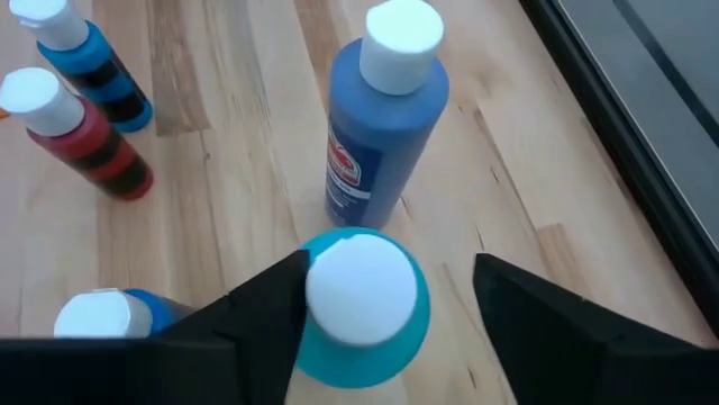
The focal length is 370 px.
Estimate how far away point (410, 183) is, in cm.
28.3
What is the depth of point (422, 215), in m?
0.274
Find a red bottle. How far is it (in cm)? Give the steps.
Location: (71, 129)
Edge pixels: (57, 158), (95, 109)
Size in the image = sqrt((95 - 57)^2 + (158 - 109)^2) = 62 px
Actual size: about 3.3 cm
Distance from the camera = focal length * actual size / size in the image = 370 * 3.3 / 62 = 19.7 cm
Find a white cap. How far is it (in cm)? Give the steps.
Location: (406, 26)
Edge pixels: (363, 40), (435, 52)
Size in the image = sqrt((435 - 363)^2 + (52 - 40)^2) = 73 px
Actual size: about 2.5 cm
Distance from the camera = focal length * actual size / size in the image = 370 * 2.5 / 73 = 12.7 cm
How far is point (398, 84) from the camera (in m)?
0.132
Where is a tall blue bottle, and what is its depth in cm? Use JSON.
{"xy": [388, 77], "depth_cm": 13.0}
